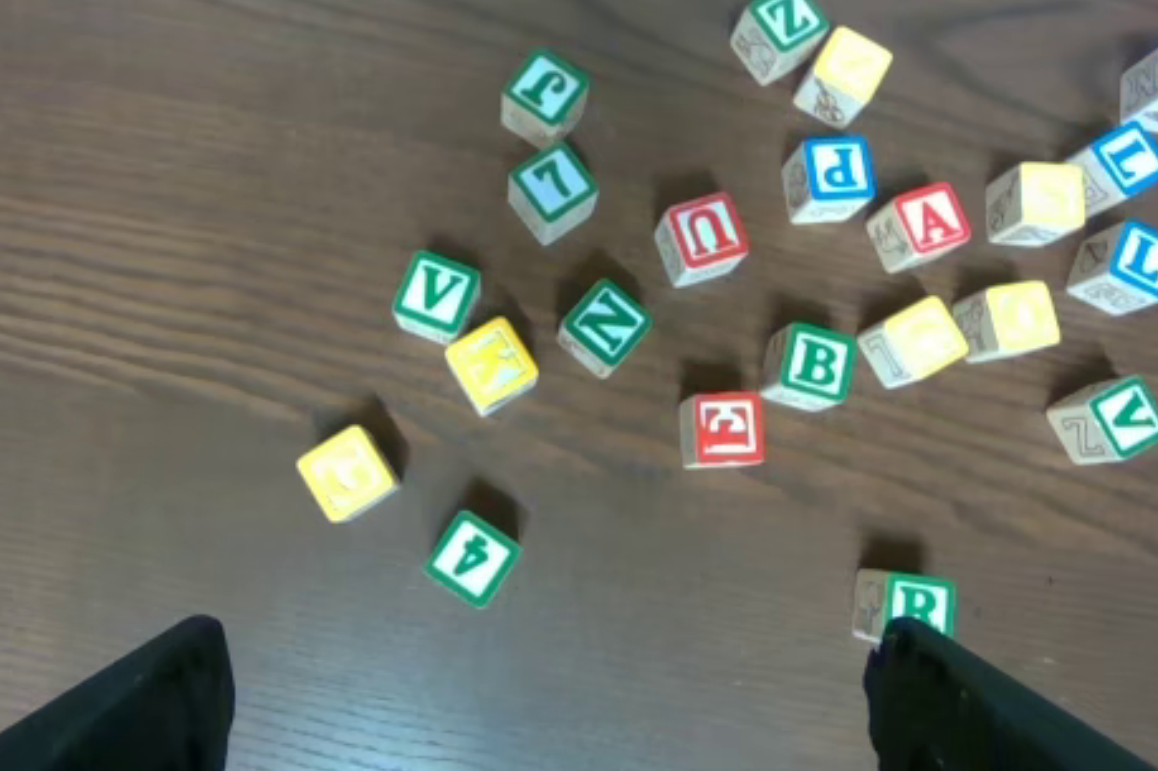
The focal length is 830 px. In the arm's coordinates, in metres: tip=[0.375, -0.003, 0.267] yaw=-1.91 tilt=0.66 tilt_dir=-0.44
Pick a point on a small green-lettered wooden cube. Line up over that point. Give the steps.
Small green-lettered wooden cube: at (474, 559)
Spot straight below the gripper: (493, 576)
Offset right in the picture ≈ -0.007 m
Offset up in the picture ≈ 0.006 m
Picture right, in the arm's axes = (cos(yaw), sin(yaw)) = (cos(-1.91), sin(-1.91)) = (-0.333, -0.943)
Picture up, in the arm's axes = (-sin(yaw), cos(yaw)) = (0.943, -0.333)
Move = offset right × picture right + offset up × picture up = -0.007 × (-0.333, -0.943) + 0.006 × (0.943, -0.333) = (0.008, 0.005) m
Target = tip + move = (0.375, -0.003) + (0.008, 0.005) = (0.383, 0.002) m
Length of the move = √(0.008² + 0.005²) = 0.009 m
Lined up to begin with (within 0.02 m)? 0.009 < 0.02, so yes
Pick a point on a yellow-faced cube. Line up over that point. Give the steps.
Yellow-faced cube: at (491, 362)
Spot straight below the gripper: (493, 576)
Offset right in the picture ≈ -0.002 m
Offset up in the picture ≈ 0.088 m
Picture right, in the arm's axes = (cos(yaw), sin(yaw)) = (cos(-1.91), sin(-1.91)) = (-0.333, -0.943)
Picture up, in the arm's axes = (-sin(yaw), cos(yaw)) = (0.943, -0.333)
Move = offset right × picture right + offset up × picture up = -0.002 × (-0.333, -0.943) + 0.088 × (0.943, -0.333) = (0.084, -0.027) m
Target = tip + move = (0.375, -0.003) + (0.084, -0.027) = (0.459, -0.030) m
Length of the move = √(0.084² + (-0.027)²) = 0.088 m
Lined up to begin with (within 0.02 m)? 0.088 ≥ 0.02, so no
